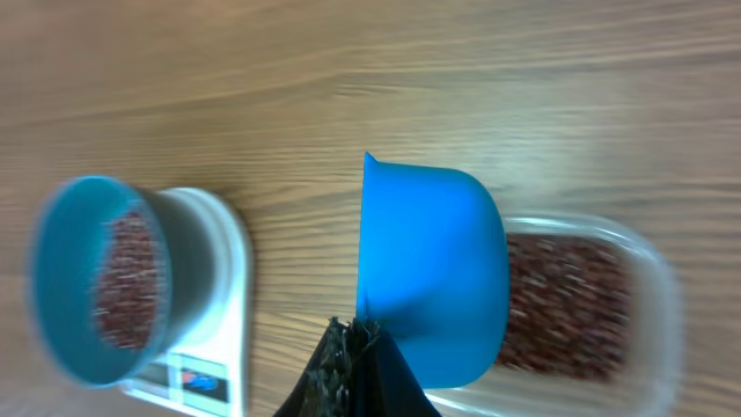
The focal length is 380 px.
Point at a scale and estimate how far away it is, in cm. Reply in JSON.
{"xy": [191, 381], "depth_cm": 36.3}
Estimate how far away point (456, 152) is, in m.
0.30
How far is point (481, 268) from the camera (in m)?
0.11
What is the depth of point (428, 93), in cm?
30.7
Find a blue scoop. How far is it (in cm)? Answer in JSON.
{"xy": [433, 268], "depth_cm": 10.5}
